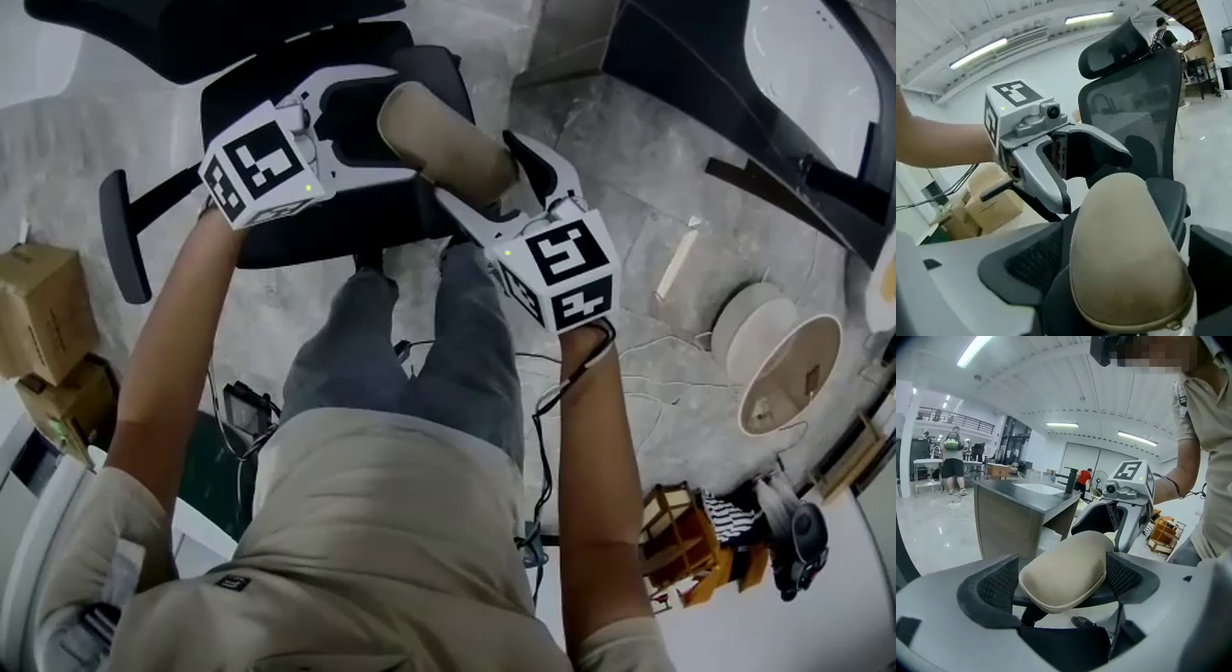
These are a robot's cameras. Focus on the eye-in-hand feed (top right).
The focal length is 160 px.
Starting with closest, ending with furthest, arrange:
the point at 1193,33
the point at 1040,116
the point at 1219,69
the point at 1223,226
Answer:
the point at 1040,116 → the point at 1223,226 → the point at 1219,69 → the point at 1193,33

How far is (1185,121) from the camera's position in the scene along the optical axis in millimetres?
1752

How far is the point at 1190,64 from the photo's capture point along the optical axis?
2044mm

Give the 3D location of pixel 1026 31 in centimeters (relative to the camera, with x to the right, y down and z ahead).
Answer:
(-114.2, -303.0, 301.7)

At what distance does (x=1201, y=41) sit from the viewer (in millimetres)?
1707

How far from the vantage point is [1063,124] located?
21.9 centimetres

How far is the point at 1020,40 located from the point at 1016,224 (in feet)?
11.992

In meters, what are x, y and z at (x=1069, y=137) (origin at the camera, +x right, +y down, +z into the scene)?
(0.006, -0.043, 0.218)

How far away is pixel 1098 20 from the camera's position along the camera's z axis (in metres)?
3.270

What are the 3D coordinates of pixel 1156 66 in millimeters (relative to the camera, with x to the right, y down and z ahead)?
(272, -330, 376)

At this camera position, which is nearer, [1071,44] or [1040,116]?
[1040,116]

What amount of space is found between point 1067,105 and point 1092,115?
3887 millimetres

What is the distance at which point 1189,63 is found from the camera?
6.720 feet

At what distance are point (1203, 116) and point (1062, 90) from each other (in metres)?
3.596

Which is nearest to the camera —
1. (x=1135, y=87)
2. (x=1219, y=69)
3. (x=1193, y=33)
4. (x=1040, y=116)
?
(x=1040, y=116)

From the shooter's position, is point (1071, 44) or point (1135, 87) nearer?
point (1135, 87)

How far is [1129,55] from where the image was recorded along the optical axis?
0.445m

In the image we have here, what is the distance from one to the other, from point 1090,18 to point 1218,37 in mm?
2874

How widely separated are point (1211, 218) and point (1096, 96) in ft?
3.183

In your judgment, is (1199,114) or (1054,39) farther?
(1054,39)

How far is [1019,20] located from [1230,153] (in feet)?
12.425

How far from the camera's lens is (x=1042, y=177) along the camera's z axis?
0.504 ft

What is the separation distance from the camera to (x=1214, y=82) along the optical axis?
6.311 ft
